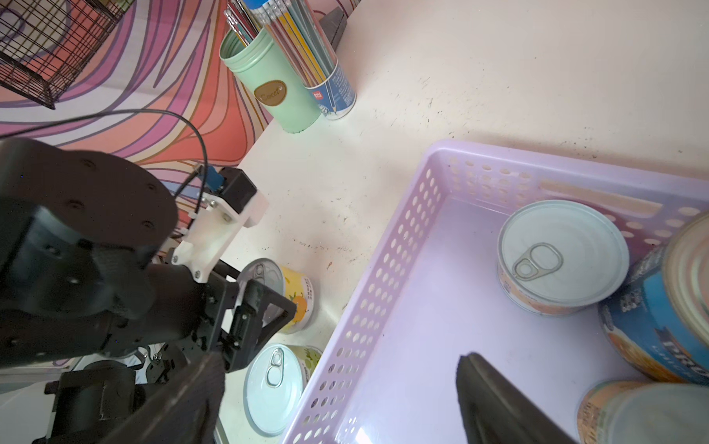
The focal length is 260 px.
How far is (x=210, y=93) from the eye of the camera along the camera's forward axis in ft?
1.63

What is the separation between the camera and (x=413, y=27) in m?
0.47

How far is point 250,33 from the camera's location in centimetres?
39.0

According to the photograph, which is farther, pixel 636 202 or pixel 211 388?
pixel 636 202

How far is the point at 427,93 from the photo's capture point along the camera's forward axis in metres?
0.40

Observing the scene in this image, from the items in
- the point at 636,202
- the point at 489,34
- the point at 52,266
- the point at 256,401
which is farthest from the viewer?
the point at 489,34

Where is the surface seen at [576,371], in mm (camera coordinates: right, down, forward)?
(176, 110, 218)

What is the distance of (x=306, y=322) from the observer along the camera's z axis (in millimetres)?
332

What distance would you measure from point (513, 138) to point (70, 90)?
61.8cm

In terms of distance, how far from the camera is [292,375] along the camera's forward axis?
0.838 ft

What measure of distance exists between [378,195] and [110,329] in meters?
0.29

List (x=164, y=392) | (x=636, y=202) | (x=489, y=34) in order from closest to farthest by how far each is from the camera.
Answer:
(x=164, y=392), (x=636, y=202), (x=489, y=34)

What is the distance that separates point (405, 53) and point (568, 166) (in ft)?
1.15

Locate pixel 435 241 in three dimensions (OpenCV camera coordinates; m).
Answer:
(0.093, 0.020, 0.307)

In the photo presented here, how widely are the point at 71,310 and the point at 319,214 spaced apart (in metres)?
0.29

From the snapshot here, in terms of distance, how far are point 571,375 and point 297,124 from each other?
0.48 meters

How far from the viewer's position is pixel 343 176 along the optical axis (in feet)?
1.34

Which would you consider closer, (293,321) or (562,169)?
(562,169)

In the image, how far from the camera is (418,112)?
391 millimetres

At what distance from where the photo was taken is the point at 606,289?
7.16 inches

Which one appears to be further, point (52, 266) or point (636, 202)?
point (636, 202)

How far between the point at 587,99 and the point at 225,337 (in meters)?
0.43

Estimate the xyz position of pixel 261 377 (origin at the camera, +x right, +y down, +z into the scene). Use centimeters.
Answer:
(-9.7, 14.9, 26.9)
